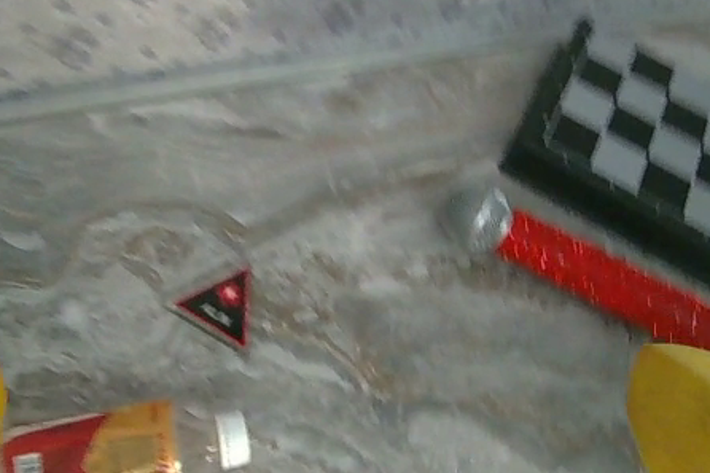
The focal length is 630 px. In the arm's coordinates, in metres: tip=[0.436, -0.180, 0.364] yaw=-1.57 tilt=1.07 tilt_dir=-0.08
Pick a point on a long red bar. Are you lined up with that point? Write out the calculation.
Long red bar: at (615, 284)
Going straight down, the gripper lands: below the image
Gap right in the image ≈ 0.269 m
Gap up in the image ≈ 0.160 m
Image right, in the arm's axes = (cos(yaw), sin(yaw)) = (cos(-1.57), sin(-1.57)) = (0.001, -1.000)
Image up, in the arm's axes = (-sin(yaw), cos(yaw)) = (1.000, 0.001)
Move = gap right × image right + gap up × image up = 0.269 × (0.001, -1.000) + 0.160 × (1.000, 0.001) = (0.160, -0.269) m
Target = tip + move = (0.436, -0.180) + (0.160, -0.269) = (0.596, -0.449) m
Length of the move = √(0.160² + (-0.269)²) = 0.313 m
Lined up (within 0.02 m)? 0.313 ≥ 0.02, so no
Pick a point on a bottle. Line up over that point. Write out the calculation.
Bottle: at (97, 464)
Going straight down, the gripper lands: below the image
Gap right in the image ≈ -0.071 m
Gap up in the image ≈ 0.028 m
Image right, in the arm's axes = (cos(yaw), sin(yaw)) = (cos(-1.57), sin(-1.57)) = (0.001, -1.000)
Image up, in the arm's axes = (-sin(yaw), cos(yaw)) = (1.000, 0.001)
Move = gap right × image right + gap up × image up = -0.071 × (0.001, -1.000) + 0.028 × (1.000, 0.001) = (0.028, 0.071) m
Target = tip + move = (0.436, -0.180) + (0.028, 0.071) = (0.464, -0.109) m
Length of the move = √(0.028² + 0.071²) = 0.076 m
Lined up before the move (within 0.02 m)? 0.076 ≥ 0.02, so no
